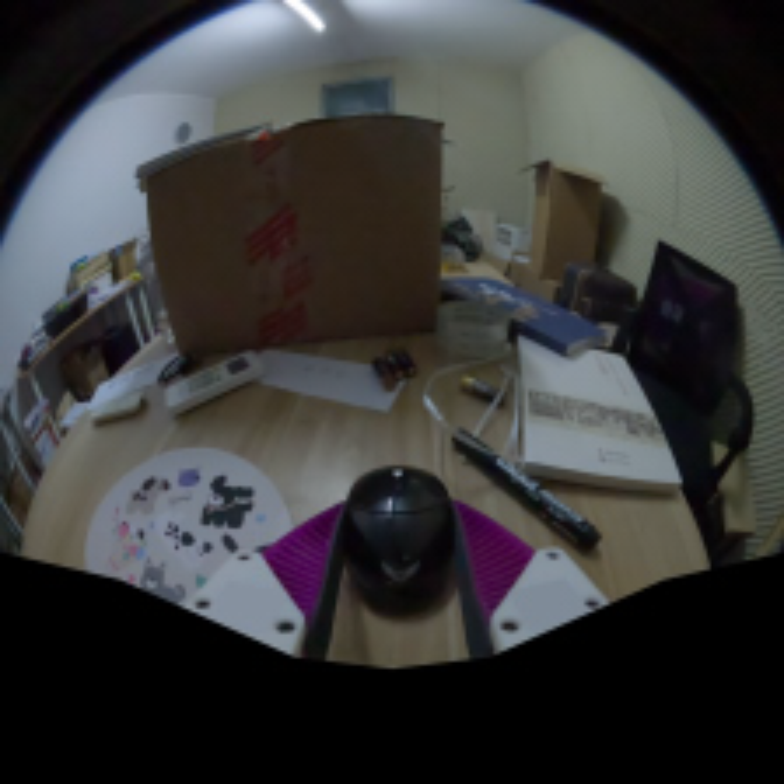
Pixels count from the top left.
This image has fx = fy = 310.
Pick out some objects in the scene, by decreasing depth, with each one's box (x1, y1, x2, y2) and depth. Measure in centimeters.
cardboard box: [528, 161, 606, 280]; 148.9 cm
blue book: [441, 276, 606, 357]; 39.0 cm
white paper sheet: [259, 350, 406, 413]; 34.1 cm
white remote control: [164, 354, 262, 416]; 34.1 cm
cardboard box: [140, 116, 441, 354]; 33.5 cm
battery: [462, 374, 500, 402]; 31.2 cm
white book: [518, 336, 682, 494]; 25.3 cm
round white mouse pad: [84, 448, 290, 602]; 18.1 cm
black marker pen: [452, 427, 602, 550]; 18.1 cm

